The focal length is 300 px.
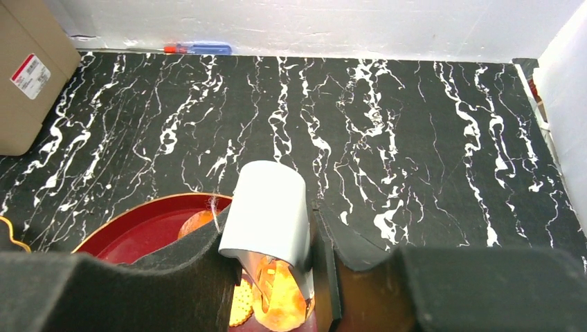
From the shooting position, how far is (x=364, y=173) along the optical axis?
0.401m

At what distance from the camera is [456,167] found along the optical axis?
40.3 cm

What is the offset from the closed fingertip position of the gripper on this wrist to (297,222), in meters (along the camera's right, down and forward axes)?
(0.009, 0.002, -0.039)

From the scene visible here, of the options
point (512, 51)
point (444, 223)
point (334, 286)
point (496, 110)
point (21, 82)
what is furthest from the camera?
point (512, 51)

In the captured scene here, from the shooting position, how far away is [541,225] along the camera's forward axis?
1.195 feet

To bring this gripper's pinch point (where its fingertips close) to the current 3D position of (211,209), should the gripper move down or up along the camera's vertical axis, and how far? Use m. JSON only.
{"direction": "down", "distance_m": 0.030}

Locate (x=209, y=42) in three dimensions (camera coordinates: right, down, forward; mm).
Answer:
(-148, -221, 522)

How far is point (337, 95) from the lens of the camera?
467 mm

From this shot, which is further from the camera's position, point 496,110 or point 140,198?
point 496,110

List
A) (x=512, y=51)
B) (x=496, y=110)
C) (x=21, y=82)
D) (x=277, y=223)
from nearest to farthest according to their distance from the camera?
1. (x=277, y=223)
2. (x=21, y=82)
3. (x=496, y=110)
4. (x=512, y=51)

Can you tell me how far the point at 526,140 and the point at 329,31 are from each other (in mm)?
334

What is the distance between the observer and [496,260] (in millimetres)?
33

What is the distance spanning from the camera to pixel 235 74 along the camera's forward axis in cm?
49.2

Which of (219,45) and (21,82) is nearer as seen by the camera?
(21,82)

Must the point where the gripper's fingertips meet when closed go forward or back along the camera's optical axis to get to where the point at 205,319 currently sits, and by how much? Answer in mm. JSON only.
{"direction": "back", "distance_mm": 73}

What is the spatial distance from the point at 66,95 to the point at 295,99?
36.4cm

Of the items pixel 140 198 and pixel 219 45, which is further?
pixel 219 45

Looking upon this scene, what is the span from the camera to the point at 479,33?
1.539ft

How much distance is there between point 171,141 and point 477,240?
42.1cm

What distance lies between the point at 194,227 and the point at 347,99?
289 millimetres

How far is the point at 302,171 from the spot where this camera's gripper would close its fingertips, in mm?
255

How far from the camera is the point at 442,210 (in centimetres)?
37.4

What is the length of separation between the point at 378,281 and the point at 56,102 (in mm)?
586

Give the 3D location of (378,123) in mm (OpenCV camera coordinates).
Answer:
(125, -67, 440)

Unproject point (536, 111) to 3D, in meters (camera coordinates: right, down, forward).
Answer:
(0.367, -0.088, 0.450)

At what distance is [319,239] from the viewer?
0.343 feet

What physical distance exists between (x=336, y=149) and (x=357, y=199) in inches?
3.11
